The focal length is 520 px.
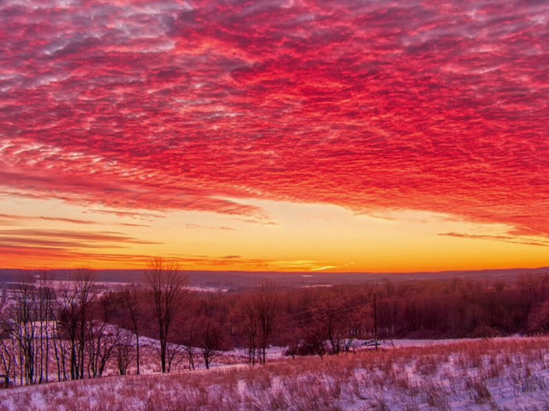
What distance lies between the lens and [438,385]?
35.4ft

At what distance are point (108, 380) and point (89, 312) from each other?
4029cm

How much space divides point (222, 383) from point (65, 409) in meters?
4.52

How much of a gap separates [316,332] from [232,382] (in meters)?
53.4

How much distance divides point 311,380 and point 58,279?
60.0 meters

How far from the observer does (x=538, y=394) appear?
9.10m

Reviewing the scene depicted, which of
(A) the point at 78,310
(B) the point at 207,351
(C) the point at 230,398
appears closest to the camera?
(C) the point at 230,398

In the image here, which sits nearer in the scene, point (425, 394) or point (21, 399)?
point (425, 394)

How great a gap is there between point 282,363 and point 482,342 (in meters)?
8.68

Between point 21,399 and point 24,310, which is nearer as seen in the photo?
point 21,399

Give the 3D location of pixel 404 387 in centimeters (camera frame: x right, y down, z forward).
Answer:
(275, 387, 1113)

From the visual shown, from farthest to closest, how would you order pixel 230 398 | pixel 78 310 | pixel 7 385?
pixel 78 310 > pixel 7 385 > pixel 230 398

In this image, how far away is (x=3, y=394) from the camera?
75.5ft

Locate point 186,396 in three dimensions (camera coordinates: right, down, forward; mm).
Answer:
(-2285, 4959, 13237)

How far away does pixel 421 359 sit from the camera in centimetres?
1540

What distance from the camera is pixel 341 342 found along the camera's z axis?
70598 mm

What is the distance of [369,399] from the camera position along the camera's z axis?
10.4 meters

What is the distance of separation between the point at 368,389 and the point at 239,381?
5.88m

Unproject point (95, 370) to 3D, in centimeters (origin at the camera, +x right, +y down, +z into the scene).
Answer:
(-2242, 2072, 6339)

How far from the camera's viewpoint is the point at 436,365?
13847mm

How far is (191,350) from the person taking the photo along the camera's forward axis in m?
76.3

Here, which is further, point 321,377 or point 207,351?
point 207,351

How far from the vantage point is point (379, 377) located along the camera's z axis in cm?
1270
